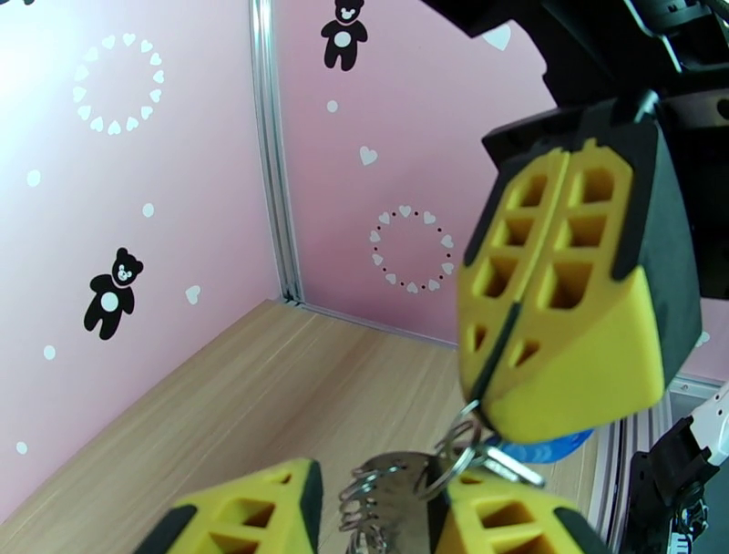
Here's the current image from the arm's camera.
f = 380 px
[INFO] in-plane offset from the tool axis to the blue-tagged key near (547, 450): right: 4.2 centimetres; up: 0.9 centimetres
